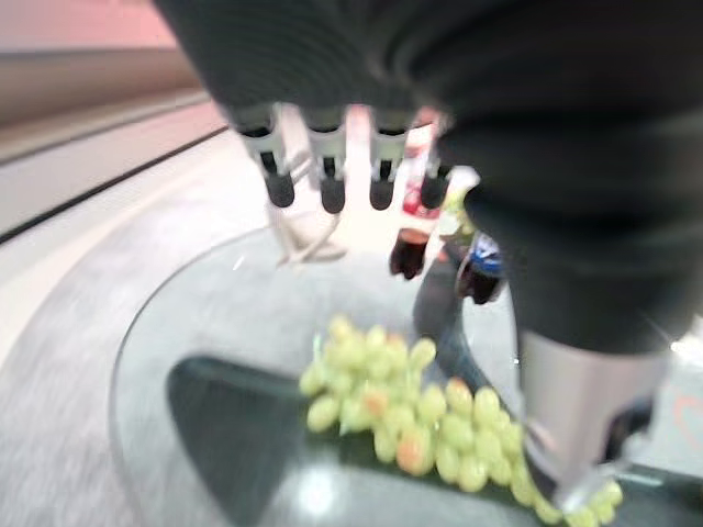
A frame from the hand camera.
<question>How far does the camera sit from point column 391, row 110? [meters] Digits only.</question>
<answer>0.090</answer>
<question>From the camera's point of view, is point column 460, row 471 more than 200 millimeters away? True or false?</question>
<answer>true</answer>
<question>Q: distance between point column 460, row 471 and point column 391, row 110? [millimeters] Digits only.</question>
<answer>282</answer>
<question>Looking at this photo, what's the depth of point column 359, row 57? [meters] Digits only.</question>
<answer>0.064</answer>
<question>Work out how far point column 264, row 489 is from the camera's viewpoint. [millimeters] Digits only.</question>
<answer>273</answer>
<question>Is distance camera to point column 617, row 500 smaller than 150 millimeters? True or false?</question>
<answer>false</answer>
